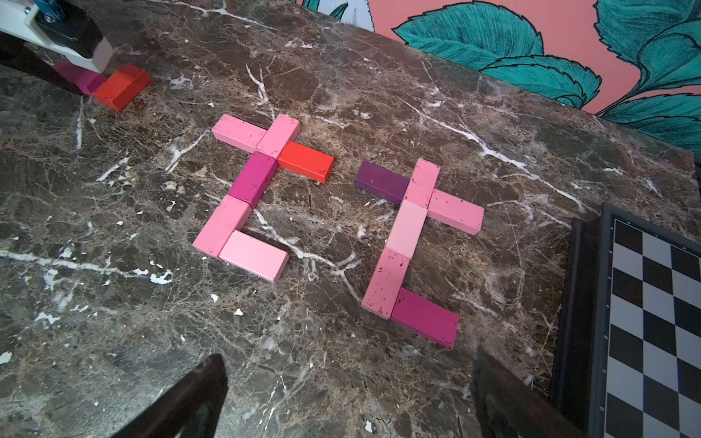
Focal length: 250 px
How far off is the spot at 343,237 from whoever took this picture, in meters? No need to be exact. around 0.27 meters
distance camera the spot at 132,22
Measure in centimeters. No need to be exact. around 38 centimeters
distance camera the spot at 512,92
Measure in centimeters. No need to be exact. around 38 centimeters
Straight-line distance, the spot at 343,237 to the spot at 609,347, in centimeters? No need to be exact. around 25 centimeters
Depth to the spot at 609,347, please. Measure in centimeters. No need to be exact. around 21 centimeters
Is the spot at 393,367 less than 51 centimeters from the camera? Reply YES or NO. YES
